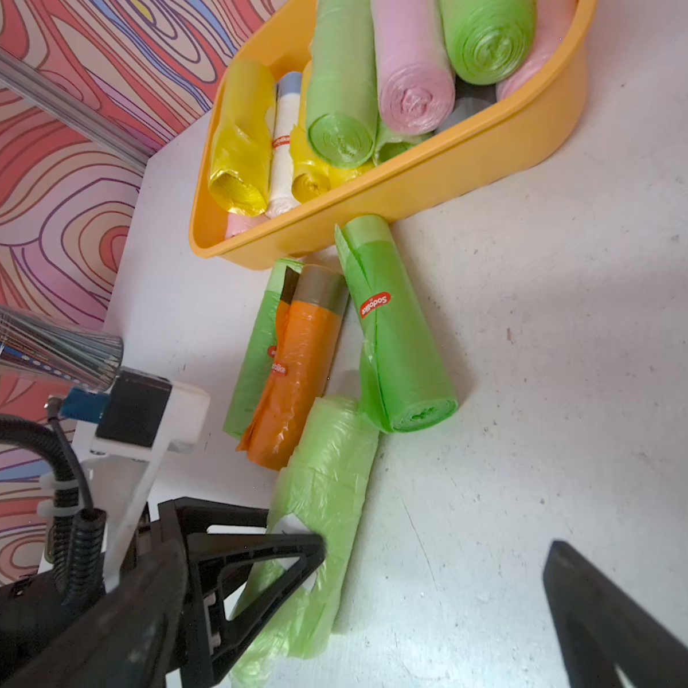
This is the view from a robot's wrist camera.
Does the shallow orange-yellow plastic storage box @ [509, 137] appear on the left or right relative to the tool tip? Right
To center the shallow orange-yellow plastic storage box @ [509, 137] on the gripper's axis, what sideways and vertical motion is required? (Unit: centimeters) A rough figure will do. 8 centimeters right, 9 centimeters up
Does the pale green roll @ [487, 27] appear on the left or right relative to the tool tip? Right
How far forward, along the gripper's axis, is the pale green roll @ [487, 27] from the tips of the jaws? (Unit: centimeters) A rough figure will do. 19 centimeters
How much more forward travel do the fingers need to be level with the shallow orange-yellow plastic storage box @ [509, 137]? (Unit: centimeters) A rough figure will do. 18 centimeters
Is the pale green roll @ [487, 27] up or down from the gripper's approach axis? Up
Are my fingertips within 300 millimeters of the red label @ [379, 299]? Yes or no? Yes
